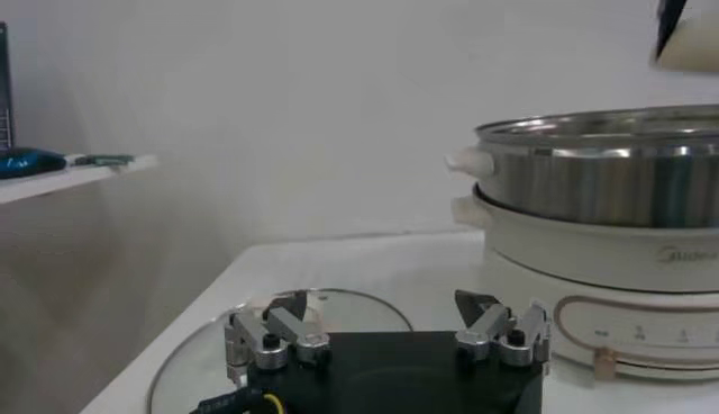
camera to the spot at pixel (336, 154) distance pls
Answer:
about 728 millimeters
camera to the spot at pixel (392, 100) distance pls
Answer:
about 688 millimeters
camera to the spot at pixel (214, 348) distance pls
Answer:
about 438 millimeters
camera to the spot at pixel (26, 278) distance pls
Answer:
about 869 millimeters
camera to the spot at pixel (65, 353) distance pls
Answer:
about 931 millimeters
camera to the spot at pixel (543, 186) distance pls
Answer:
about 326 millimeters
